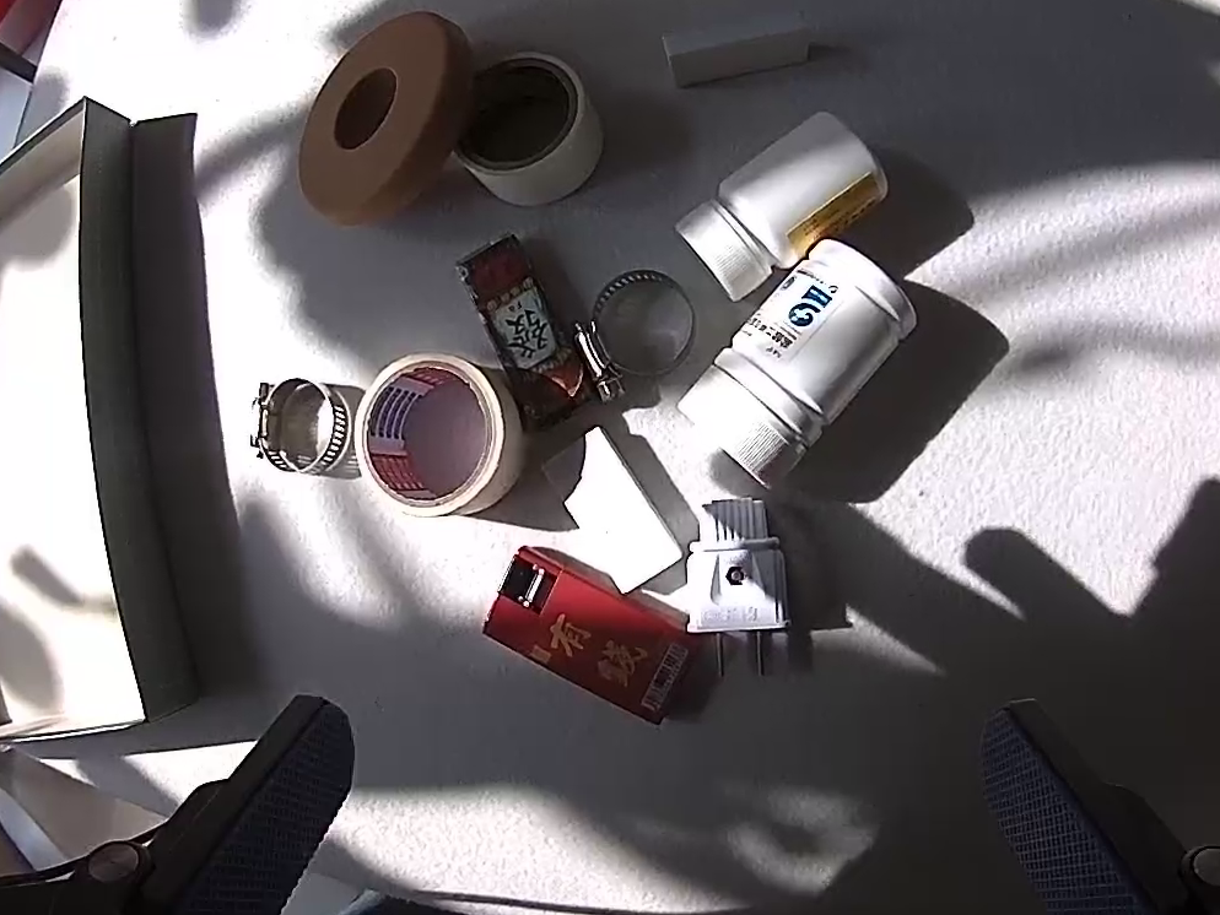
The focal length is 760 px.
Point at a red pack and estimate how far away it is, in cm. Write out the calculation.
Location: (603, 640)
Opposite edges: (502, 586), (680, 680)
Span in pixels = √((680 − 502)² + (680 − 586)²) = 201 px
True span ≈ 6.5 cm
Depth = focal length × true span / span in pixels = 760 × 6.5 / 201 = 24.6 cm
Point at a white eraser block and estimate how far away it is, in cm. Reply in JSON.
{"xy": [766, 42], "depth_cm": 22.5}
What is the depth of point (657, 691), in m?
0.234
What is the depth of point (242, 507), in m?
0.263
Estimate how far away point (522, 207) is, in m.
0.251
